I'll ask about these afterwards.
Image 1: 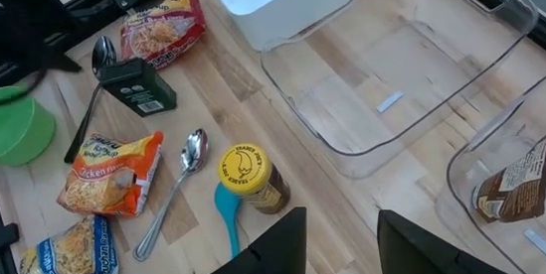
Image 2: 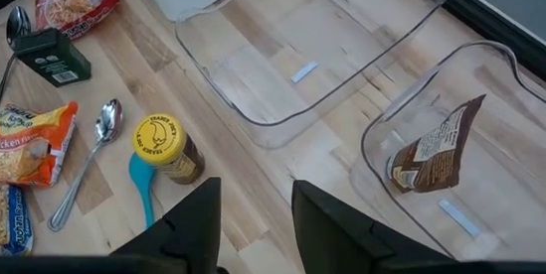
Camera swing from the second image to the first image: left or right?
left
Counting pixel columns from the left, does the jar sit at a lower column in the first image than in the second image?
no
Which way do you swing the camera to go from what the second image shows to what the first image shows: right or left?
left
